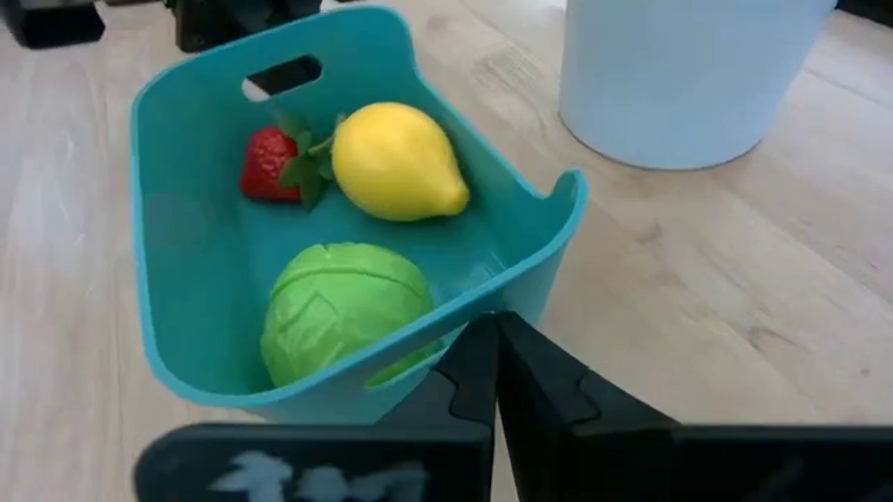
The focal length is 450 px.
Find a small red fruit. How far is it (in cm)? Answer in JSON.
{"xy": [271, 151], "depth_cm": 18.9}
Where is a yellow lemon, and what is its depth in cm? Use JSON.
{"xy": [395, 166], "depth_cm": 15.7}
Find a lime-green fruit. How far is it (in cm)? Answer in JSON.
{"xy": [352, 293], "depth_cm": 12.0}
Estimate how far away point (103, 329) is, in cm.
17.5
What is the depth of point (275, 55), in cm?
18.5
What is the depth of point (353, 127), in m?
0.16
